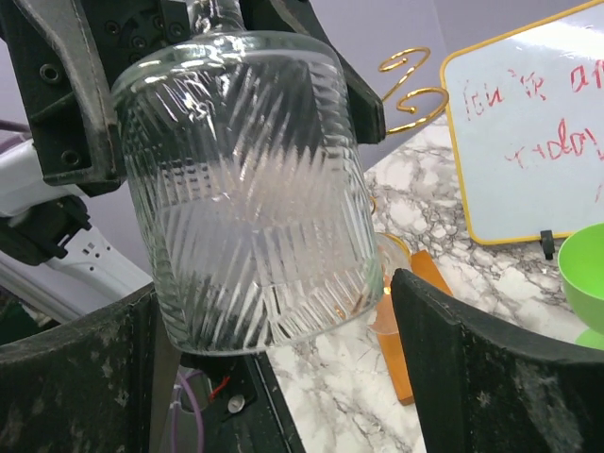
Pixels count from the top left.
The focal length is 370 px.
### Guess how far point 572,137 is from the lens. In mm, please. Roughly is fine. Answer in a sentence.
The photo places point 572,137 at a depth of 465 mm.

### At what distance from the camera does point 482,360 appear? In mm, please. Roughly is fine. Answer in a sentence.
Point 482,360 appears at a camera distance of 70 mm.

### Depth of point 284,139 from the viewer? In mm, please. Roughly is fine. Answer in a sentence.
From the lens, point 284,139 is about 85 mm away.

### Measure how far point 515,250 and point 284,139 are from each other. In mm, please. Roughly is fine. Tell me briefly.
Straight-line distance, point 515,250 to point 284,139: 549 mm.

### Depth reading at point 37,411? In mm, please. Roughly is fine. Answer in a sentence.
The depth of point 37,411 is 64 mm.

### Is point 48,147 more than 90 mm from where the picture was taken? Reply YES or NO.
YES

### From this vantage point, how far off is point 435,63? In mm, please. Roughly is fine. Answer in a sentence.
Along the camera's viewing axis, point 435,63 is 881 mm out.

